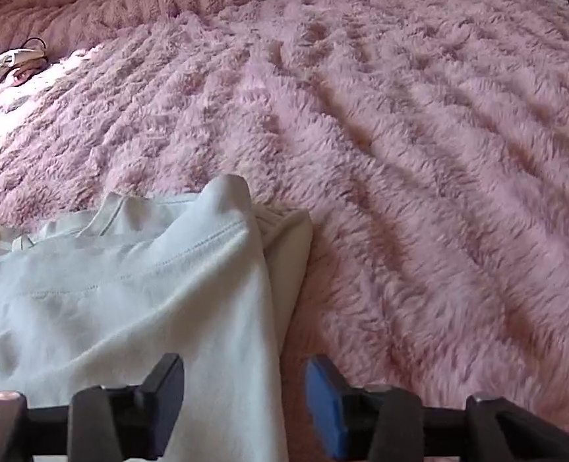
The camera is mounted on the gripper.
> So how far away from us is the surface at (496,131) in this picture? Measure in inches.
16.1 in.
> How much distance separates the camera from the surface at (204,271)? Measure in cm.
It's 29.5 cm away.
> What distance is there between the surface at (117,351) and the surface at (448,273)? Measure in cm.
Around 19.2 cm.
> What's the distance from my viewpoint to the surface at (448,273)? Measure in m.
Estimated at 0.277 m.
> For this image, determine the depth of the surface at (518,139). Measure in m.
0.380 m or so.
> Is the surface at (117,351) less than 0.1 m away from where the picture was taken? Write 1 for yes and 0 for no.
0
